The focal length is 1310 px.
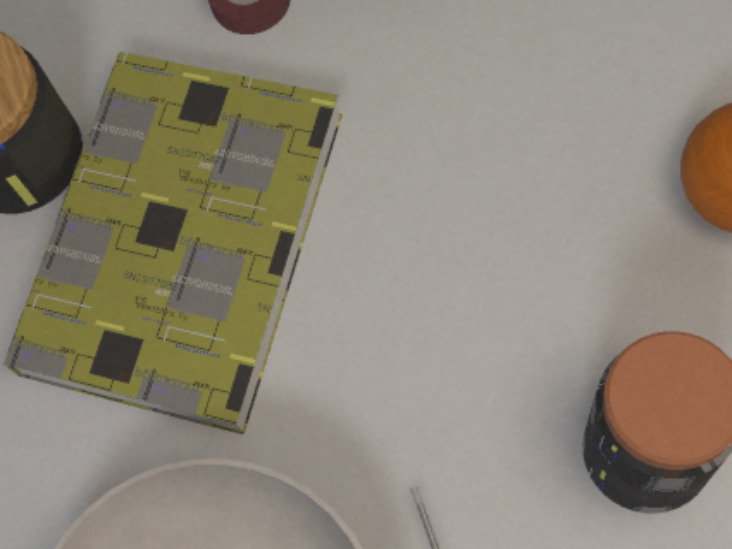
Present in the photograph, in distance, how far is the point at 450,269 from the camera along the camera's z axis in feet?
2.472

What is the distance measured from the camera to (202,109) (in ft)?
2.540

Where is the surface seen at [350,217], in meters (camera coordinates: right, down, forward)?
(-0.009, -0.033, 0.770)

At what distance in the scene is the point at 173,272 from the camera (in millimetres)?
740

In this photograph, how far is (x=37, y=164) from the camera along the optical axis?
0.745 metres

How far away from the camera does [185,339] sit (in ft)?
2.379

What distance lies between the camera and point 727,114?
705 millimetres

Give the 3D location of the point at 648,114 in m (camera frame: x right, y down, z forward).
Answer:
(0.165, -0.094, 0.776)

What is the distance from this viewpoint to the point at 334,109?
777 millimetres

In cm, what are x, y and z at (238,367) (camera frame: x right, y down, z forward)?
(-7.0, 5.1, 71.7)

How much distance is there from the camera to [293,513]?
26.58 inches

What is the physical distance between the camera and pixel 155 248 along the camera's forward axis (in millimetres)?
746
